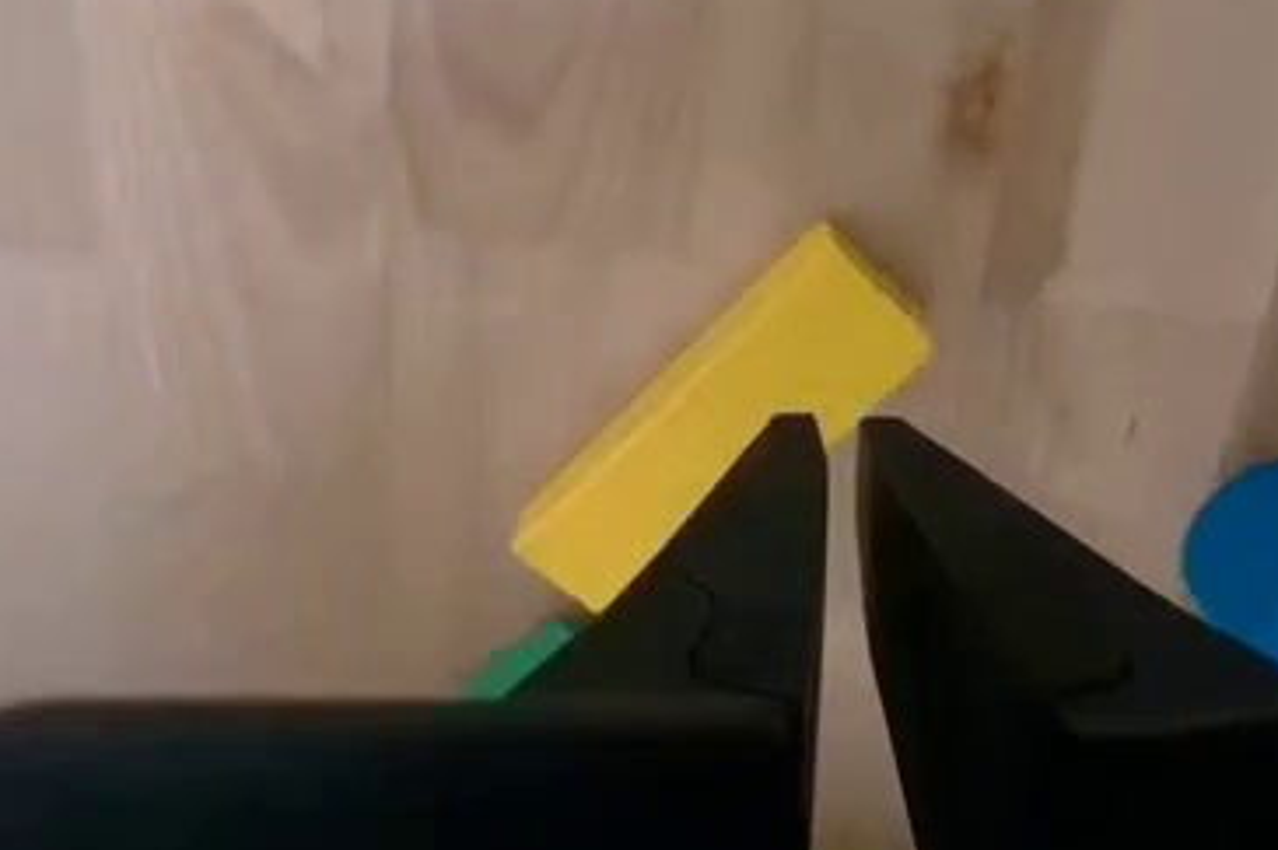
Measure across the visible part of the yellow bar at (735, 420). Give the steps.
Real span ≈ 7.2 cm
Opposite edges: (559, 592), (883, 277)
Span in pixels = √((883 − 559)² + (592 − 277)²) = 452 px
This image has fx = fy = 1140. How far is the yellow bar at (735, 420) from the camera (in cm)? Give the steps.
Depth = focal length × real span / span in pixels = 1140 × 7.2 / 452 = 18.2 cm
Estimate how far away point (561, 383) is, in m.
0.184
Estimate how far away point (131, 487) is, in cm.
19.1
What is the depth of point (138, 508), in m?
0.193
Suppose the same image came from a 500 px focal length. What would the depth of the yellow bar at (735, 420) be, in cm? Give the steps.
Depth = focal length × real span / span in pixels = 500 × 7.2 / 452 = 8.0 cm
